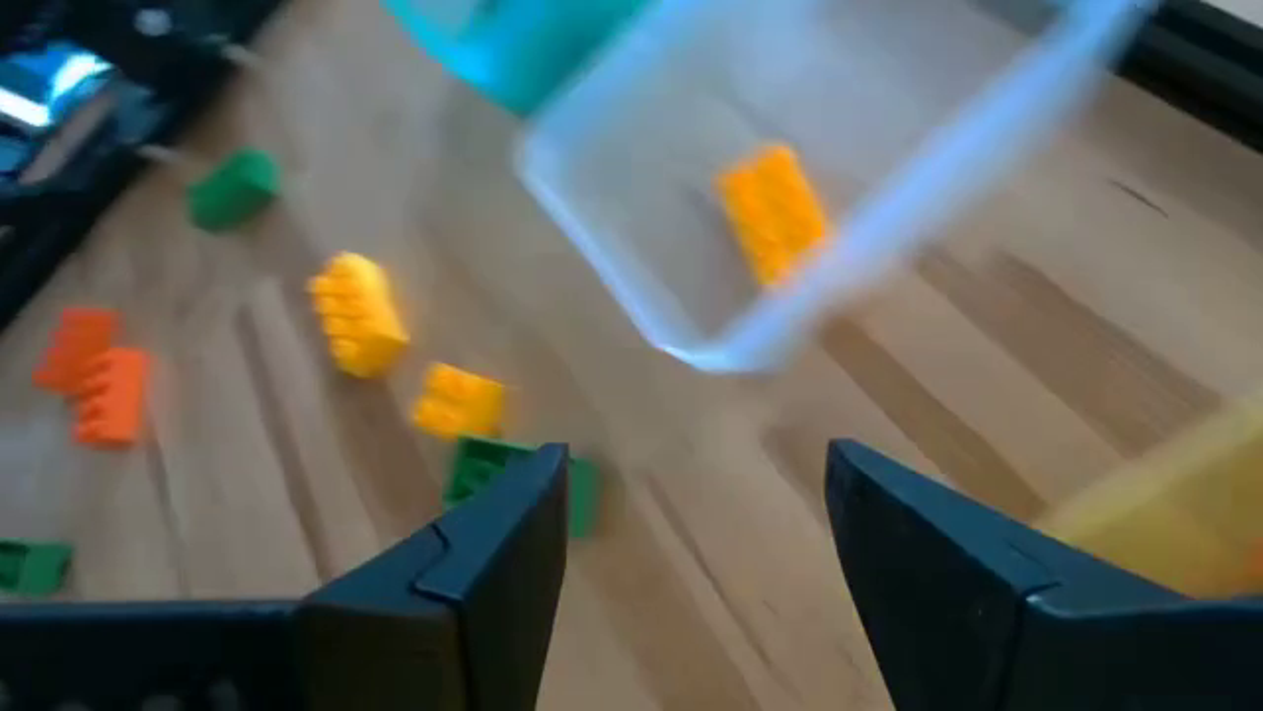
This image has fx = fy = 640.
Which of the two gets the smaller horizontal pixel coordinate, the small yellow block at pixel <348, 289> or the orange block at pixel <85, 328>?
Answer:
the orange block
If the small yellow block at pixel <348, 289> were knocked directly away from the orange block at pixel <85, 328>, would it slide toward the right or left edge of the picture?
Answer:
right
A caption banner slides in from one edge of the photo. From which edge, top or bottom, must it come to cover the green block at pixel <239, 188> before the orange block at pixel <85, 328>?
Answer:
top
